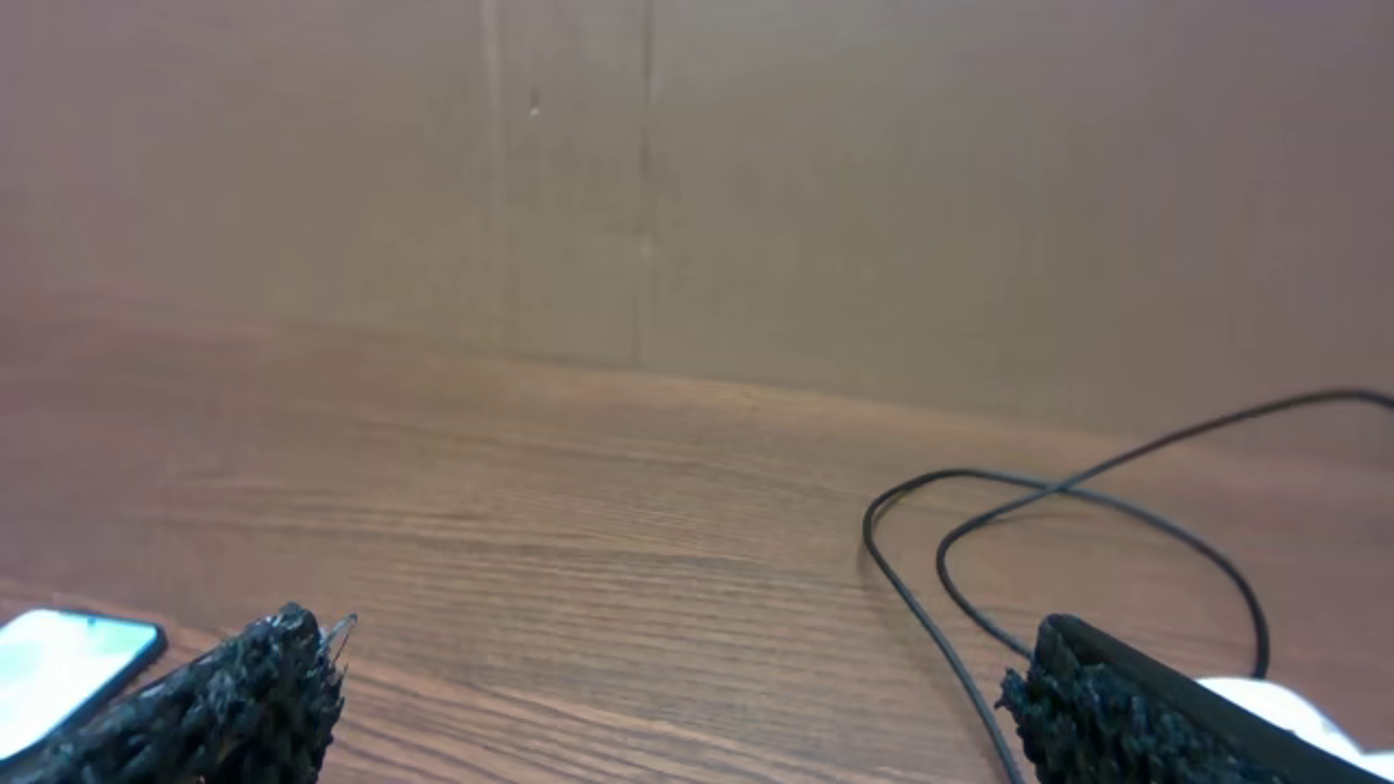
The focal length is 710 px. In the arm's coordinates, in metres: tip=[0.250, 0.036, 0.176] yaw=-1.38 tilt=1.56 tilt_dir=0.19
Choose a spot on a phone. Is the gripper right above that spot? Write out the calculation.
Phone: at (75, 654)
Where the gripper would land: below the picture
Offset right in the picture ≈ -0.271 m
Offset up in the picture ≈ 0.161 m
Picture right, in the arm's axes = (cos(yaw), sin(yaw)) = (cos(-1.38), sin(-1.38)) = (0.190, -0.982)
Picture up, in the arm's axes = (-sin(yaw), cos(yaw)) = (0.982, 0.190)
Move = offset right × picture right + offset up × picture up = -0.271 × (0.190, -0.982) + 0.161 × (0.982, 0.190) = (0.107, 0.297) m
New position = tip + move = (0.250, 0.036) + (0.107, 0.297) = (0.357, 0.333) m
Length of the move = √(0.107² + 0.297²) = 0.316 m
Lined up (within 0.02 m)? 0.316 ≥ 0.02, so no
